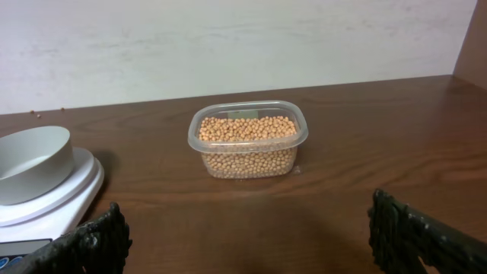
**Question:** With pixel columns counted from the left edge, is the centre column minus the scale at (x=36, y=220)'s column negative or positive?
**Answer:** positive

**Question:** If the camera turned toward the scale at (x=36, y=220) and badly overshot, from which edge of the view would the scale at (x=36, y=220) leave, right or left?
**Answer:** right

**Question:** Which side should I shove the bowl at (x=36, y=149) from, right or left, so it slides out of the frame across the more distant side edge?
**Answer:** left

**Question:** Relative to the bowl at (x=36, y=149), is steering to the right a move away from or toward it?
**Answer:** away from

